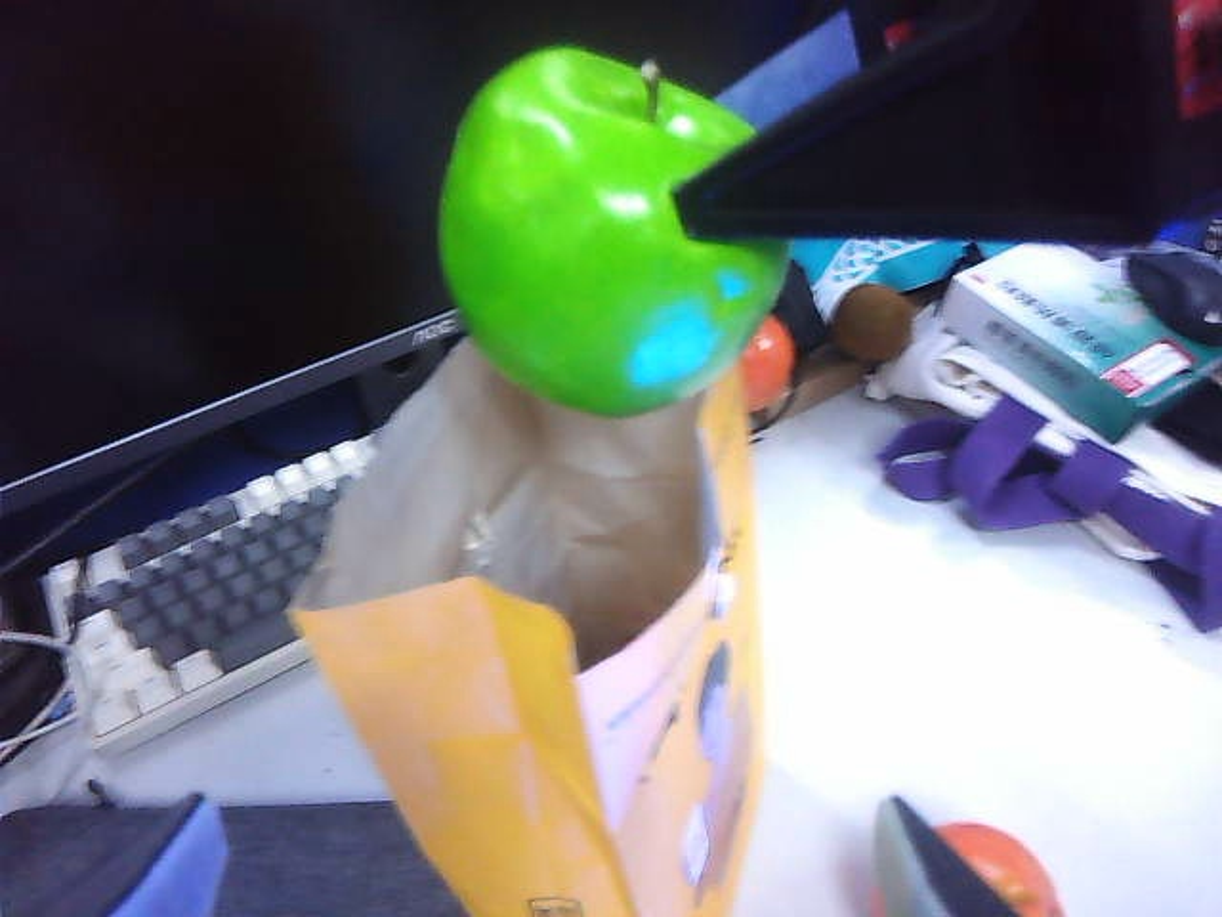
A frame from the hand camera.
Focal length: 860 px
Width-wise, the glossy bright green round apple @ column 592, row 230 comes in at 8cm.
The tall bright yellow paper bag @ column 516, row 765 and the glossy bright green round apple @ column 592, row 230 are 16cm apart.
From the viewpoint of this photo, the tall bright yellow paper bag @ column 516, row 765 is 25cm away.
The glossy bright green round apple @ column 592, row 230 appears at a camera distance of 17cm.
